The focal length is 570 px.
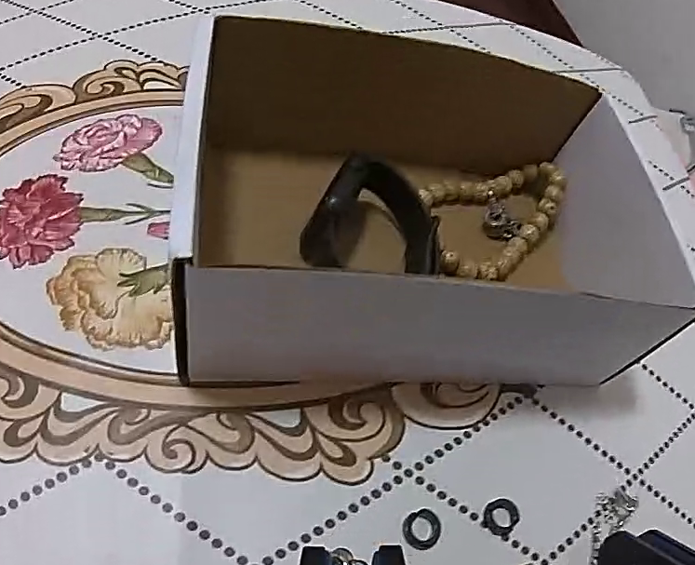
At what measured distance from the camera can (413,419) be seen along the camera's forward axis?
0.665ft

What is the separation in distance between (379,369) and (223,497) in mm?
68

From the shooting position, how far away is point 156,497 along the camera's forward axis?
165 millimetres

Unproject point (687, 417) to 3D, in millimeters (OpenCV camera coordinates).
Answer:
(167, 58, 239)

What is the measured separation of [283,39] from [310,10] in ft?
0.518

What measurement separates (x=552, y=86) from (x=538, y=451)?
16.0cm

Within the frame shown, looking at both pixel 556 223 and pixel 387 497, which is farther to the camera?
pixel 556 223

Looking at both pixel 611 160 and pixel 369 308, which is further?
pixel 611 160

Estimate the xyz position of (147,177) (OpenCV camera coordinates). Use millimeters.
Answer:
(-86, -49, 236)

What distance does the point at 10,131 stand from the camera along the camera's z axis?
23.6cm

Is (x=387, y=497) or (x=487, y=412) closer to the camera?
(x=387, y=497)

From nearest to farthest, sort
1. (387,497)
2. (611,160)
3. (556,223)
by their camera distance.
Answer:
(387,497) < (611,160) < (556,223)

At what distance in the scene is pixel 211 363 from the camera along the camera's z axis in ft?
0.587

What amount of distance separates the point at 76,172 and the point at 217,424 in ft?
0.435

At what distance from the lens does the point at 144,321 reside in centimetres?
19.8

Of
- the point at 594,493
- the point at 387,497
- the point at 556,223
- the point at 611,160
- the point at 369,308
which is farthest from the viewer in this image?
the point at 556,223

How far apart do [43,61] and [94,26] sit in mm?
42

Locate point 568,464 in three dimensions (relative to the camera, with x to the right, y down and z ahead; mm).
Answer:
(89, 70, 208)

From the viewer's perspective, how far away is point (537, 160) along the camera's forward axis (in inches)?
10.88

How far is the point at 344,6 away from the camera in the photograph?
356 mm

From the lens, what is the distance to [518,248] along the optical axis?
252 millimetres

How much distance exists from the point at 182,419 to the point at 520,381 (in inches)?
5.14

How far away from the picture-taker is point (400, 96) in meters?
0.240
